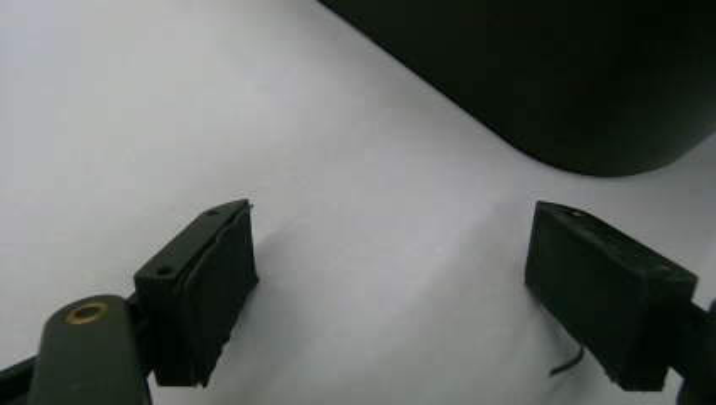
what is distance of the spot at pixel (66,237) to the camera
4 inches

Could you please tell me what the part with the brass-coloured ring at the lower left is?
It appears to be part of the gripper's left finger, a dark rounded link with a brass-coloured ring set into it.

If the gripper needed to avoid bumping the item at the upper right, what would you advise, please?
Keep the right finger clear of its rounded corner.

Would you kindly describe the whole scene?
The view looks past two dark gripper fingers, which are open with nothing between them, onto a plain pale surface. Part of a large, dark object with a smooth, rounded corner enters from the upper right. A short, dark, curved strand is visible by the right finger.

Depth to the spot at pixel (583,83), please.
4 inches

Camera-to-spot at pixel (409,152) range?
5 inches

